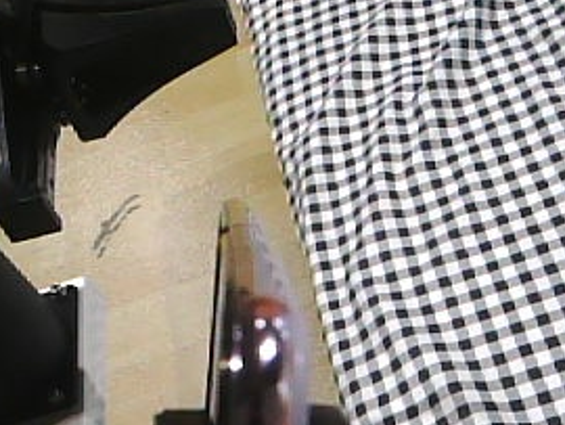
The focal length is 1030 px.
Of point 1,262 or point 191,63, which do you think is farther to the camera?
point 1,262

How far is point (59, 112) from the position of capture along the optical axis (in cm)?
40.1

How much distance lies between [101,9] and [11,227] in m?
0.094

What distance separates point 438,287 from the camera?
33.62 inches

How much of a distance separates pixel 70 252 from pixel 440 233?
1003mm

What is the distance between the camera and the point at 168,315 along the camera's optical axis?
159.8cm

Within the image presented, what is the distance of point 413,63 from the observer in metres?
1.034

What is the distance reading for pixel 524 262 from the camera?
2.764 feet

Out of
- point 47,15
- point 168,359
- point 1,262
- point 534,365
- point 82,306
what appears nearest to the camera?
point 47,15

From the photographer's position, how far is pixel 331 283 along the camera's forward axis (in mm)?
908

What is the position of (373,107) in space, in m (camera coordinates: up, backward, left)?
(0.101, -1.011, -0.088)

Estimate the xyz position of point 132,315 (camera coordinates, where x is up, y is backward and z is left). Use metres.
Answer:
(-0.163, -1.622, 0.235)

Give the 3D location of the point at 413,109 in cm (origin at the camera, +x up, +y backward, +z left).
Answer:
(9.7, -99.0, -12.4)

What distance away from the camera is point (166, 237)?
1708 mm

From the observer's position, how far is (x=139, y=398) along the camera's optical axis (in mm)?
1509

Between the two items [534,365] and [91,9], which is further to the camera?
[534,365]

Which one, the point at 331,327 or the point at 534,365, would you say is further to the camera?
the point at 331,327

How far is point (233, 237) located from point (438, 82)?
0.900m

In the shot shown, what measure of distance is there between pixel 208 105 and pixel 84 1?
1.486m

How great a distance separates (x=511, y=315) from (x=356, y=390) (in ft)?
0.447

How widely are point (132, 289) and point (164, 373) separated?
0.184 metres

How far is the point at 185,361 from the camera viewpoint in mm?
1528

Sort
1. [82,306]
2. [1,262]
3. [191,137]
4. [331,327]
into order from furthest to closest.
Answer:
1. [191,137]
2. [331,327]
3. [82,306]
4. [1,262]
